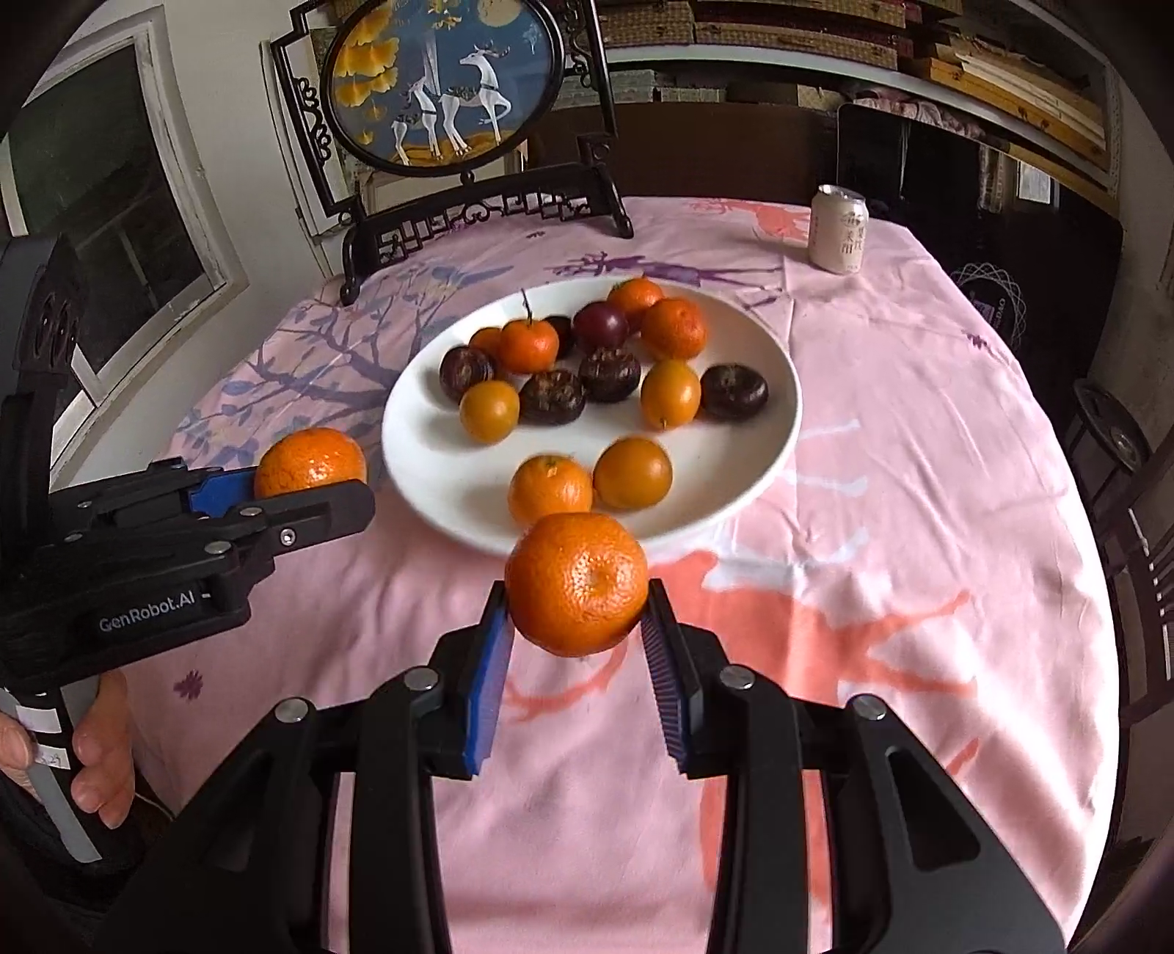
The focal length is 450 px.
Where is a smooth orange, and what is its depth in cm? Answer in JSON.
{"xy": [548, 485], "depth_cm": 20.1}
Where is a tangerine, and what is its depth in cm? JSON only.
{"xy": [577, 574], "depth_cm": 10.6}
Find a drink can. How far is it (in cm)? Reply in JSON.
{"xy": [837, 210], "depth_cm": 34.2}
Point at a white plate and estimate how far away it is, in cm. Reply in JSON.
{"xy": [454, 481], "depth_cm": 25.4}
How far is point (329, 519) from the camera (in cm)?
12.7
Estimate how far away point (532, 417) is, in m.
0.272
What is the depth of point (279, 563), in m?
0.243
